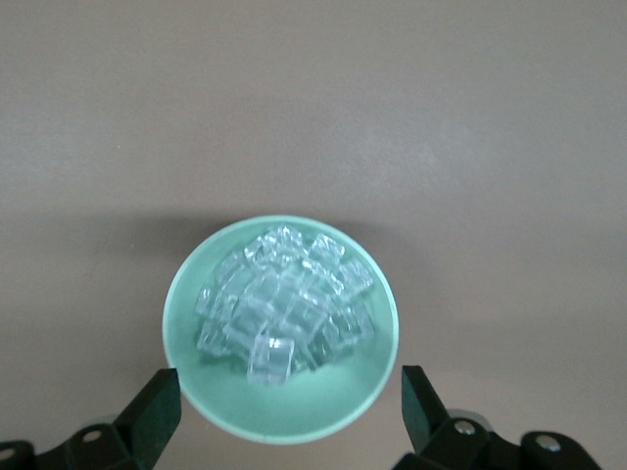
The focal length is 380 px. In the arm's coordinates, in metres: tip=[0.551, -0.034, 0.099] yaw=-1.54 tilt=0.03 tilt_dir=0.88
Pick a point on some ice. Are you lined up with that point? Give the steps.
Ice: pixel (284, 304)
Going straight down, the gripper lands at: (299, 319)
Offset right in the image ≈ -0.010 m
Offset up in the image ≈ 0.010 m
Image right, in the arm's axes = (cos(yaw), sin(yaw)) = (cos(-1.54), sin(-1.54)) = (0.031, -1.000)
Image up, in the arm's axes = (-sin(yaw), cos(yaw)) = (1.000, 0.031)
Move = offset right · image right + offset up · image up = -0.010 · (0.031, -1.000) + 0.010 · (1.000, 0.031) = (0.010, 0.010) m
New position = tip + move = (0.551, -0.034) + (0.010, 0.010) = (0.561, -0.024) m
Length of the move = √(0.010² + 0.010²) = 0.014 m
Lined up (within 0.02 m)? 0.014 < 0.02, so yes
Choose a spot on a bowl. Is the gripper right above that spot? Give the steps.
Bowl: pixel (294, 417)
Going straight down, the gripper lands at: (299, 319)
Offset right in the image ≈ -0.004 m
Offset up in the image ≈ -0.058 m
Image right, in the arm's axes = (cos(yaw), sin(yaw)) = (cos(-1.54), sin(-1.54)) = (0.031, -1.000)
Image up, in the arm's axes = (-sin(yaw), cos(yaw)) = (1.000, 0.031)
Move = offset right · image right + offset up · image up = -0.004 · (0.031, -1.000) + (-0.058) · (1.000, 0.031) = (-0.058, 0.002) m
New position = tip + move = (0.551, -0.034) + (-0.058, 0.002) = (0.493, -0.032) m
Length of the move = √((-0.058)² + 0.002²) = 0.058 m
Lined up (within 0.02 m)? 0.058 ≥ 0.02, so no
